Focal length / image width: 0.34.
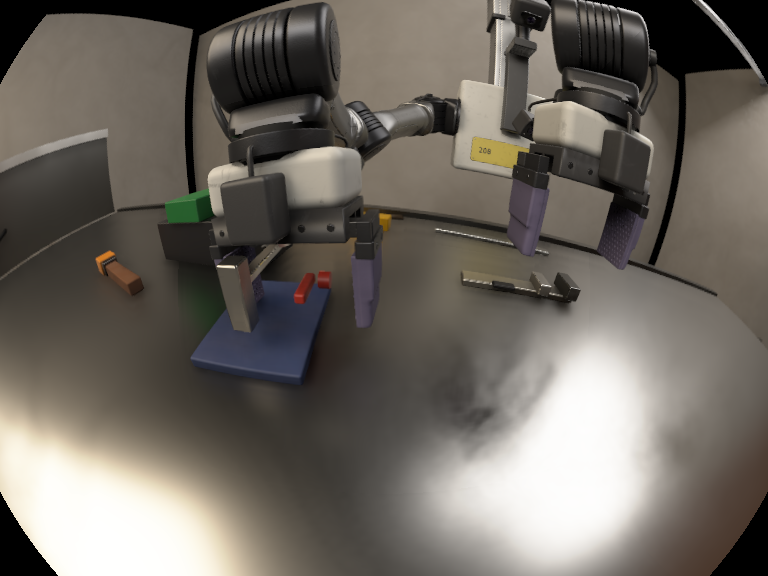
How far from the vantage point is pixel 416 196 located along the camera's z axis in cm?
204.5

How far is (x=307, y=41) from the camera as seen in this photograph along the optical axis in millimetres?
87

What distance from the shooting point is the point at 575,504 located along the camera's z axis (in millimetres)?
81

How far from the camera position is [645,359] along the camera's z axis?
17.7 cm

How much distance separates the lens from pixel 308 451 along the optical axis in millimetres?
118

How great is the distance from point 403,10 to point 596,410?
2564mm

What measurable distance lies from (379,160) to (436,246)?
1836 millimetres

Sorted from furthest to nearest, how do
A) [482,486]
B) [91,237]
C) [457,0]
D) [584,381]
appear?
1. [457,0]
2. [91,237]
3. [584,381]
4. [482,486]

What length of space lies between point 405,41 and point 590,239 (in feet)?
7.607

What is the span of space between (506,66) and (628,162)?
2.184 ft

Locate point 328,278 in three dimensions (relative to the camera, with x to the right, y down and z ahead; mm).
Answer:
(-42, -7, 197)

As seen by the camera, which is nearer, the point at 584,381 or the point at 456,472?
the point at 456,472

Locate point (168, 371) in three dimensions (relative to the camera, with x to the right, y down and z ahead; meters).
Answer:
(-0.163, 0.063, 0.144)

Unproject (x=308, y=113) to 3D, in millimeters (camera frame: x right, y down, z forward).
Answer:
(-41, -95, 117)

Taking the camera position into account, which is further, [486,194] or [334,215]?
[486,194]

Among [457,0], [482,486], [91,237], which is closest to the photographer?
[482,486]

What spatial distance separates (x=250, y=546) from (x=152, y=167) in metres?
2.928

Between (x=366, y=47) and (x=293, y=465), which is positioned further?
(x=366, y=47)

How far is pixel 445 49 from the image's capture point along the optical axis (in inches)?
54.60

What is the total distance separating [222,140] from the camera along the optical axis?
2045 millimetres

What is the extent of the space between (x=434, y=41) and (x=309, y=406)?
236.9 centimetres

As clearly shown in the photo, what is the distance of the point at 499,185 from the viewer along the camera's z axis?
1854 millimetres

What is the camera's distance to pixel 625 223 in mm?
151
